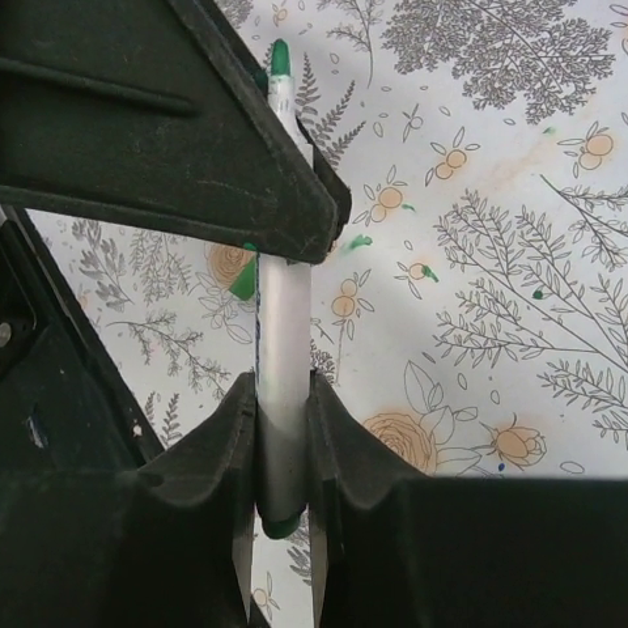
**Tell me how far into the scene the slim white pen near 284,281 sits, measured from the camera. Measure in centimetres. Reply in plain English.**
Roughly 12 cm from the viewpoint.

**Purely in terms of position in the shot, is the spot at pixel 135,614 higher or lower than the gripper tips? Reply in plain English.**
In the shot, the spot at pixel 135,614 appears lower than the gripper tips.

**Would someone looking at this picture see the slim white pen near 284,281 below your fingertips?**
No.

